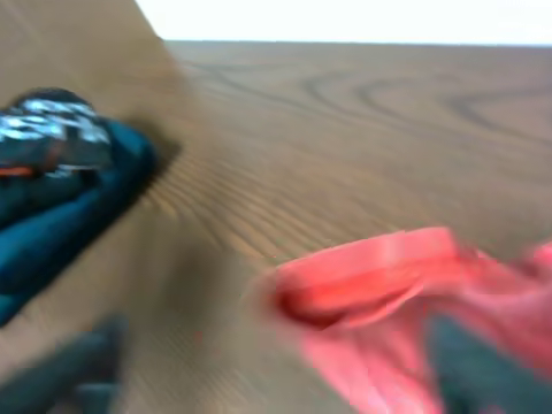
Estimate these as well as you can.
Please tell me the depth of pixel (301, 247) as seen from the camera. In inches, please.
about 13.3 inches

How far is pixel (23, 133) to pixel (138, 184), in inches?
about 5.3 inches

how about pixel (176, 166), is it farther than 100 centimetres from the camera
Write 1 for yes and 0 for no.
0

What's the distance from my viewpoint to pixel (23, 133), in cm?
about 38.9 centimetres

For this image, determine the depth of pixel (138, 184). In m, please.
about 0.478 metres

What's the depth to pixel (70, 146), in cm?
about 41.0 centimetres

